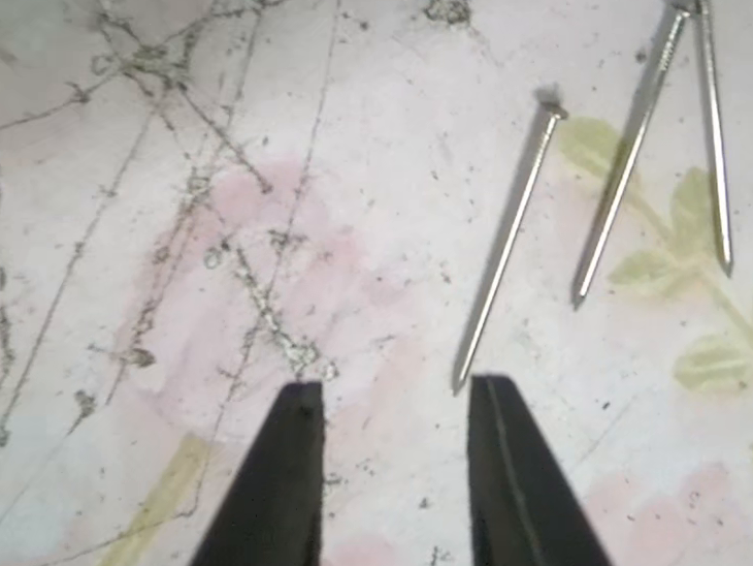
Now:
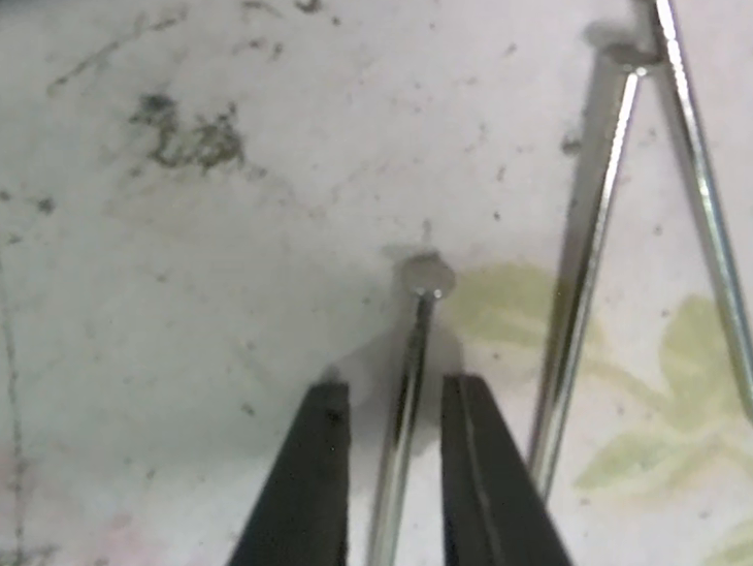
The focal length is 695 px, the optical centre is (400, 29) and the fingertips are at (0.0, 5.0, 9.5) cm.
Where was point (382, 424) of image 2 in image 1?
[507, 206]
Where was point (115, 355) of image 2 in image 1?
[372, 122]
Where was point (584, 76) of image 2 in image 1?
[656, 19]
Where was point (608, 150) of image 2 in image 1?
[660, 63]
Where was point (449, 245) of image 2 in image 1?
[565, 99]
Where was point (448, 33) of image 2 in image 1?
out of view
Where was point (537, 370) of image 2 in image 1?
[599, 193]
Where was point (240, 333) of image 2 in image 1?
[442, 125]
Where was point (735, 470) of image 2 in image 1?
[706, 295]
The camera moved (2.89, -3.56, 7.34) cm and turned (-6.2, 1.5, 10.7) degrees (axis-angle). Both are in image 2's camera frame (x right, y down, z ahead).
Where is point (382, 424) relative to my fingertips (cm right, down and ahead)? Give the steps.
Match in image 1: (507, 206)
Lens distortion: small
With the camera's turn undone = (507, 206) rotated by (6.2, -1.5, -10.7) degrees = (510, 107)
Disparity in y = 107 − 424 = -317 px
Pixels from centre = 107 − 29 = 78 px
Depth = (focal length × move down − pixels from centre × move ahead) ÷ disparity = (695 × (-3.56) − 78 × 7.34) ÷ (-317) = (-2474.2 − 572.52) ÷ (-317) = -3046.72 ÷ (-317) = 9.6 cm
Right of the camera ≈ -0.2 cm
Down from the camera ≈ 5.1 cm
Offset = (right, down, depth) − fingertips = (-0.2, 5.1, 9.6) − (0.0, 5.0, 9.5) = (-0.2, 0.1, 0.1) cm
Between the fingers? yes
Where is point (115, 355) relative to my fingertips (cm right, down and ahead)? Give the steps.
Match in image 1: (372, 122)
Lens distortion: small
With the camera's turn undone = (372, 122) rotated by (6.2, -1.5, -10.7) degrees = (365, 52)
Disparity in y = 52 − 355 = -303 px
Pixels from centre = 52 − 29 = 23 px
Depth = (focal length × move down − pixels from centre × move ahead) ÷ disparity = (695 × (-3.56) − 23 × 7.34) ÷ (-303) = (-2474.2 − 168.82) ÷ (-303) = -2643.02 ÷ (-303) = 8.7 cm
Right of the camera ≈ -3.6 cm
Down from the camera ≈ 3.8 cm
Offset = (right, down, depth) − fingertips = (-3.6, 3.8, 8.7) − (0.0, 5.0, 9.5) = (-3.6, -1.2, -0.8) cm
Between the fingers? maybe
